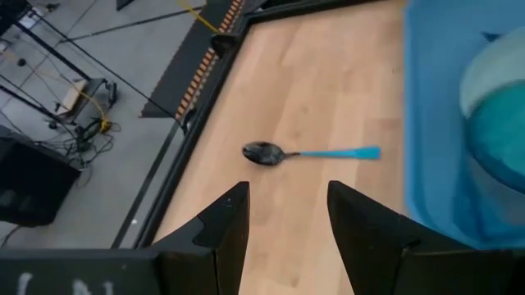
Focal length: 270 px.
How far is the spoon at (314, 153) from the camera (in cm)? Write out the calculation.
Real span ≈ 19.8 cm
Endpoints: (243, 153), (380, 153)
Apparent span = 380 − 243 = 137 px
Depth = focal length × real span ÷ apparent span = 270 × 19.8 ÷ 137 = 39.0 cm
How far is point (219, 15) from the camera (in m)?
2.384
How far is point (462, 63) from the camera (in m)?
0.372
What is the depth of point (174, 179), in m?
0.470
